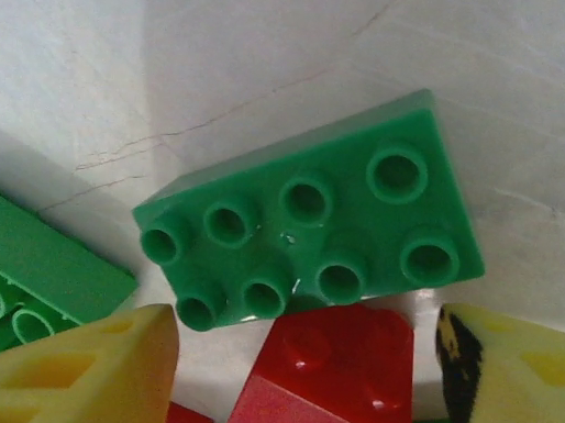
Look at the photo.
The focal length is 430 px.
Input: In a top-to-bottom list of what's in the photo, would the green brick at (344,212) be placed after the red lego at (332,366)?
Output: No
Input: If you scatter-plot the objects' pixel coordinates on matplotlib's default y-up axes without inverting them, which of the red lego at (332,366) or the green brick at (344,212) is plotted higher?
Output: The red lego
